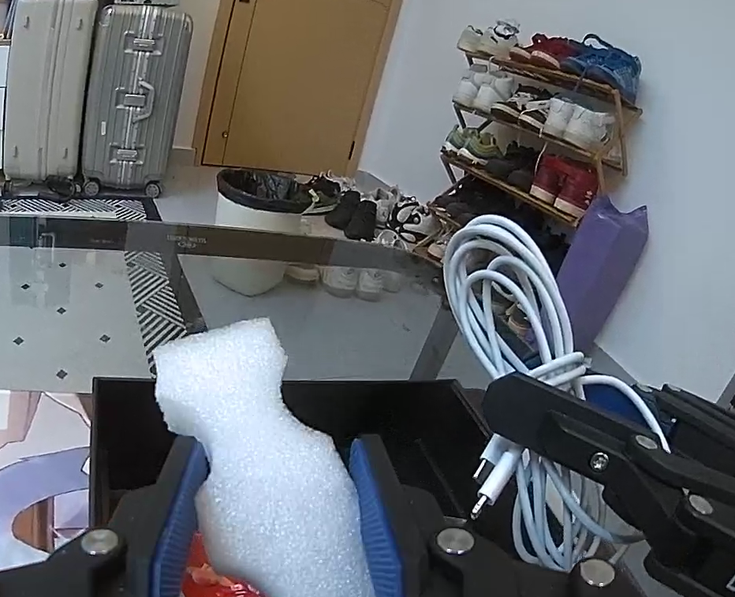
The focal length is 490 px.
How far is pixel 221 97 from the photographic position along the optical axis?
2.117m

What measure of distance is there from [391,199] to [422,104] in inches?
22.74

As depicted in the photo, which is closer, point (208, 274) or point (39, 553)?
point (39, 553)

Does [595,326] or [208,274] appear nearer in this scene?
[208,274]

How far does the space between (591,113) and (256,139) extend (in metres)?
1.647

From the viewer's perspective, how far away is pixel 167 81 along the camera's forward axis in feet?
4.939

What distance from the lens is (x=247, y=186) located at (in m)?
1.301

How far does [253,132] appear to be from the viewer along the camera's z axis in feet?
7.558

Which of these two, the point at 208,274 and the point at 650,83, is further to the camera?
the point at 650,83

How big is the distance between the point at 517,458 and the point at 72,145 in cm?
181.5

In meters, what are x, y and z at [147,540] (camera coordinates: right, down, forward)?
(-0.037, 0.043, 0.071)

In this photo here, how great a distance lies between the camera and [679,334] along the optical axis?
1313 millimetres

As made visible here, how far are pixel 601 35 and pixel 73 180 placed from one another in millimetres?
2028

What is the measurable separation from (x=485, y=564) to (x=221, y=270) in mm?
447

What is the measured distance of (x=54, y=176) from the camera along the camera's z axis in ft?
4.826

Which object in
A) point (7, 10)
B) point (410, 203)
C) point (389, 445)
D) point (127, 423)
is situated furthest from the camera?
point (410, 203)

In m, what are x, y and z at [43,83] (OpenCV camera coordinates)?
(-1.067, -0.772, 1.272)

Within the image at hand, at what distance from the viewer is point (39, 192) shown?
1450 mm

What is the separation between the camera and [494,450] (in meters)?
0.144

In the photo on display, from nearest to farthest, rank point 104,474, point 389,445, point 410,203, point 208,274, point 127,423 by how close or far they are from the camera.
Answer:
point 104,474
point 127,423
point 389,445
point 208,274
point 410,203

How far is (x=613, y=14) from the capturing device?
4.506 feet

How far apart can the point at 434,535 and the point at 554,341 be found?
0.280 feet

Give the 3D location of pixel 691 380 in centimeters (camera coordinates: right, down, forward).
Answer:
(104.7, 23.5, 127.8)
